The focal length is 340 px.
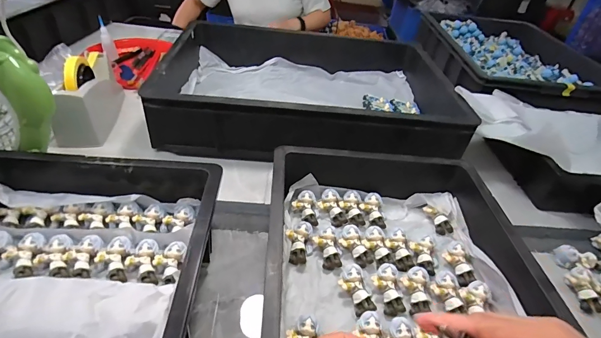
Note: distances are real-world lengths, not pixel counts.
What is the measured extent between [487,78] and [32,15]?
1.07m

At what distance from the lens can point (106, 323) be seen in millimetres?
343

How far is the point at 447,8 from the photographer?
6.567 feet

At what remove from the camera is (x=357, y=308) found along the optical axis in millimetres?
419

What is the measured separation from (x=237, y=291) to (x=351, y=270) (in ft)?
0.49

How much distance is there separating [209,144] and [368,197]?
301 mm

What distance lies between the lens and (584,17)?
2126 mm

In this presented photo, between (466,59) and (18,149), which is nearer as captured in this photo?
(18,149)

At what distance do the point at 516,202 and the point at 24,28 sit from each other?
1.11 m

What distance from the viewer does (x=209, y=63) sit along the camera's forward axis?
899 millimetres

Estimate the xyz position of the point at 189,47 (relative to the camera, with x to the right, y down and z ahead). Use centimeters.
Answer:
(-25.1, -27.6, 76.2)

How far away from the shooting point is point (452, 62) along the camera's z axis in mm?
958

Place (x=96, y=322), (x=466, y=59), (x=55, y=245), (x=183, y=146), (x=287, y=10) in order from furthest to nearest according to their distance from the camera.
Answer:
(x=287, y=10)
(x=466, y=59)
(x=183, y=146)
(x=55, y=245)
(x=96, y=322)

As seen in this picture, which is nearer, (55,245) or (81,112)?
(55,245)

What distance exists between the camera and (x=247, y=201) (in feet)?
1.91

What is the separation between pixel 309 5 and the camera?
1287mm

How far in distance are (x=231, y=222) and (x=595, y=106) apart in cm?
88.2

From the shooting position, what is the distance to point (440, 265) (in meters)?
0.49

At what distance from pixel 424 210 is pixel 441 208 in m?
0.03

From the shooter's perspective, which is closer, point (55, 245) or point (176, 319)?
point (176, 319)

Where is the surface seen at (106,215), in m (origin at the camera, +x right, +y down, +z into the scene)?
(-0.268, 0.064, 0.466)

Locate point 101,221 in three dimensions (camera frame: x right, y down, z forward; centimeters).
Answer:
(-27.0, 7.1, 45.5)

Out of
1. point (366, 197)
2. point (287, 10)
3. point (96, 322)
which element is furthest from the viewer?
point (287, 10)
